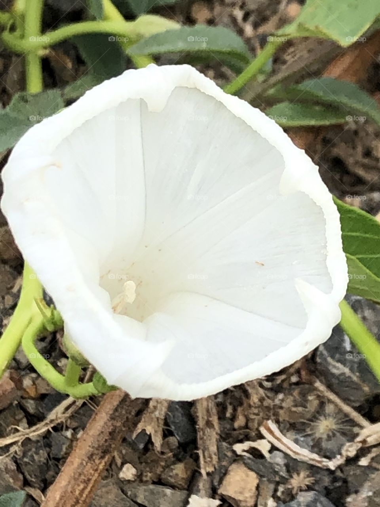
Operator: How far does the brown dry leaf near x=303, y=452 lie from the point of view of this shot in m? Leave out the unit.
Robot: 0.193
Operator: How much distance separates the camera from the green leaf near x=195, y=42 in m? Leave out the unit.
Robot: 0.169
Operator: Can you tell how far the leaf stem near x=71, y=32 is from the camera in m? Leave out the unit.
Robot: 0.191
